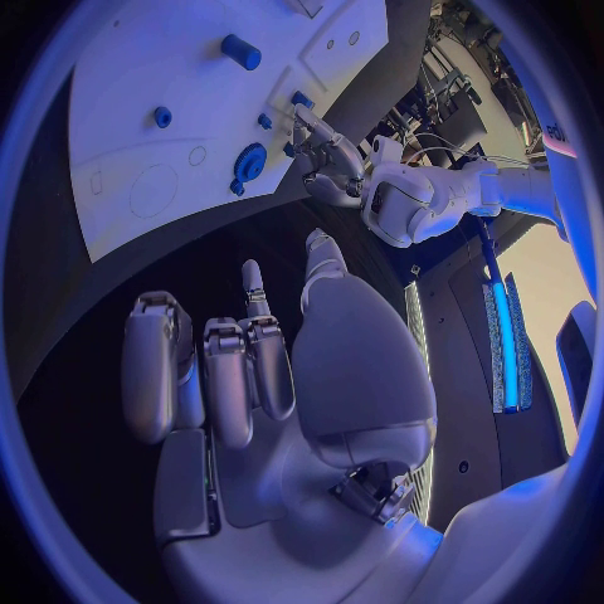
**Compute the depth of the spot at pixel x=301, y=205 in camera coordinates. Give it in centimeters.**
127.6 cm

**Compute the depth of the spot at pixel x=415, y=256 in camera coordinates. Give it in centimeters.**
214.8 cm

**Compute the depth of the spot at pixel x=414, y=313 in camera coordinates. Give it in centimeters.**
194.2 cm

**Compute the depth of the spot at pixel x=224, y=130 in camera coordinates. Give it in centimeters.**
15.5 cm

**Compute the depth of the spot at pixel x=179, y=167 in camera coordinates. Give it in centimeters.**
14.6 cm

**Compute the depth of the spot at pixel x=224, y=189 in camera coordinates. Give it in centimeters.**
24.8 cm

